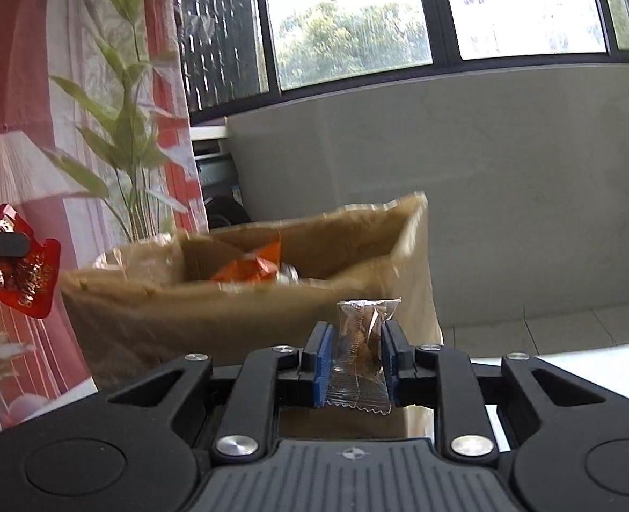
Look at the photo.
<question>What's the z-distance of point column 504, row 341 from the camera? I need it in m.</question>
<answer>1.338 m</answer>
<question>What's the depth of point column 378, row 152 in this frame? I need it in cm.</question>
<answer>143.9 cm</answer>
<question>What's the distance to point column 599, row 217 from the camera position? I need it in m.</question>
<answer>1.244 m</answer>
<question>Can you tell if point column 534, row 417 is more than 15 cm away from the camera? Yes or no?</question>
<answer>No</answer>
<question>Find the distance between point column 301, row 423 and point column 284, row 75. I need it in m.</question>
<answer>1.614 m</answer>
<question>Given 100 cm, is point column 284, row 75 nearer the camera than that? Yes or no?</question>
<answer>No</answer>
